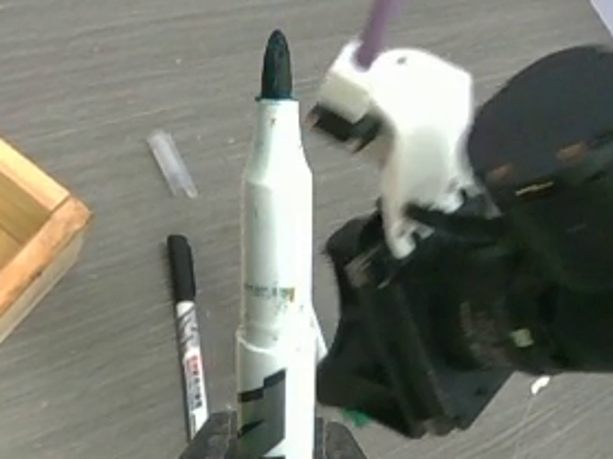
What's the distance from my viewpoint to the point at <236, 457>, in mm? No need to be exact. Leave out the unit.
118
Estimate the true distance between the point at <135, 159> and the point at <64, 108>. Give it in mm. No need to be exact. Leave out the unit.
50
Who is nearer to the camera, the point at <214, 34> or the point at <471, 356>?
point at <471, 356>
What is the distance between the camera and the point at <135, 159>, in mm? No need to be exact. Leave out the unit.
518
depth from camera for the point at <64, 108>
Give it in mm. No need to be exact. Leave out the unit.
514
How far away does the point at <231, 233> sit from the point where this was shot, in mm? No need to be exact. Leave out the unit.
521
